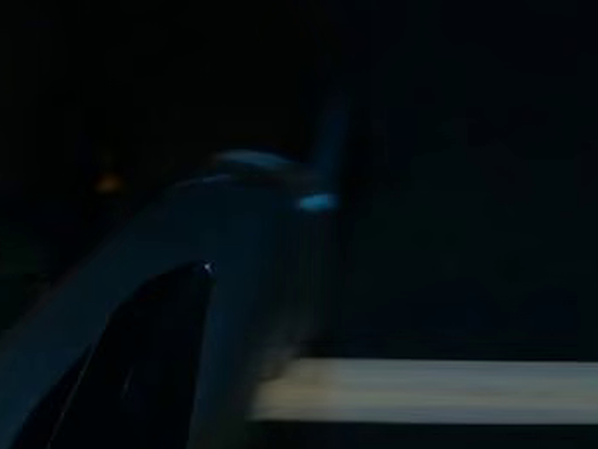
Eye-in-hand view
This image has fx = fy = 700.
**Question:** Not the pixel distance, the real one: how far is pixel (189, 397) from pixel (198, 321) in mm?
**Answer:** Straight-line distance, pixel (189, 397) to pixel (198, 321): 12mm.

**Question:** From pixel (143, 288), how far is pixel (196, 354) in mm?
**Answer:** The straight-line distance between pixel (143, 288) and pixel (196, 354) is 15mm.

**Question:** Can you tell how far pixel (189, 397) is from the camera in mm?
**Answer:** The distance from the camera to pixel (189, 397) is 92mm.

**Question:** what is distance between pixel (193, 292) and pixel (377, 125)
(in mm)
**Answer:** A straight line from pixel (193, 292) to pixel (377, 125) would be 412mm long.

**Question:** What depth does the camera see pixel (193, 292) at in mm?
**Answer:** Along the camera's viewing axis, pixel (193, 292) is 104mm out.

**Question:** So how far away from us is pixel (193, 309) in this picture in mm?
**Answer:** The scene depth at pixel (193, 309) is 101mm.

**Question:** what depth is pixel (377, 125) at
(in mm)
**Answer:** The z-distance from the camera to pixel (377, 125) is 502mm.

